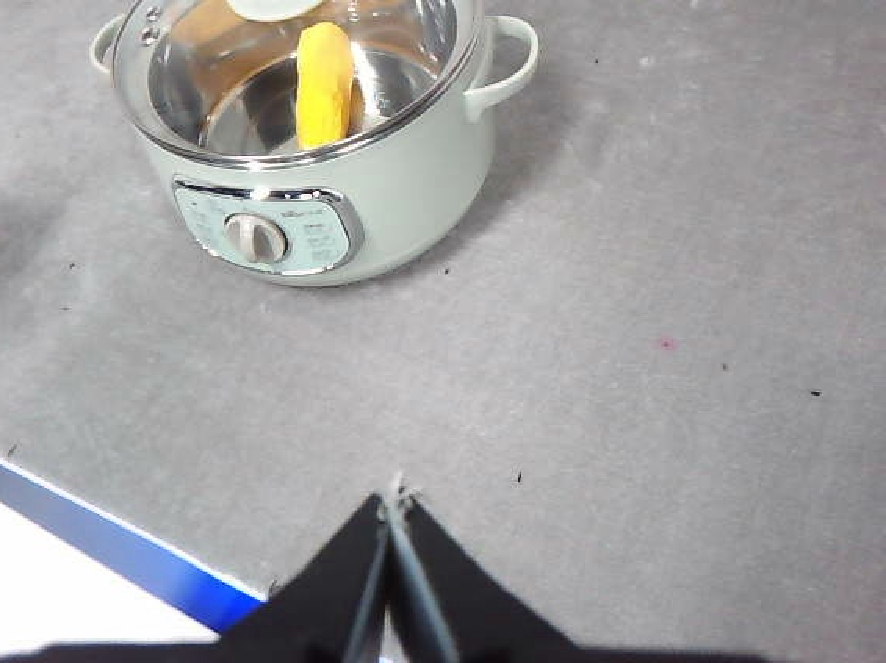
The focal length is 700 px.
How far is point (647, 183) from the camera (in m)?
0.520
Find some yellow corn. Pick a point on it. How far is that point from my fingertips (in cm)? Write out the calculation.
Where the fingertips would meet: pixel (397, 508), depth ≈ 13.4 cm
Yellow corn: pixel (324, 46), depth ≈ 51.8 cm
Ahead = object depth - fingertip depth = 51.8 - 13.4 = 38.4 cm
Right of the fingertips ≈ -5.3 cm
Down from the fingertips ≈ -26.5 cm
Distance = √(ahead² + right² + down²) = √(38.4² + (-5.3)² + (-26.5)²) = 47.0 cm
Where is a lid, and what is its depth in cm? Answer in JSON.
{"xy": [205, 77], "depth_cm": 52.4}
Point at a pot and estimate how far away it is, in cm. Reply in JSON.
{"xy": [338, 211], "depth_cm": 42.6}
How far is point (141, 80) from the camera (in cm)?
46.5
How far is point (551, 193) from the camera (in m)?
0.529
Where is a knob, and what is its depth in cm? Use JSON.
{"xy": [254, 235], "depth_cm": 43.5}
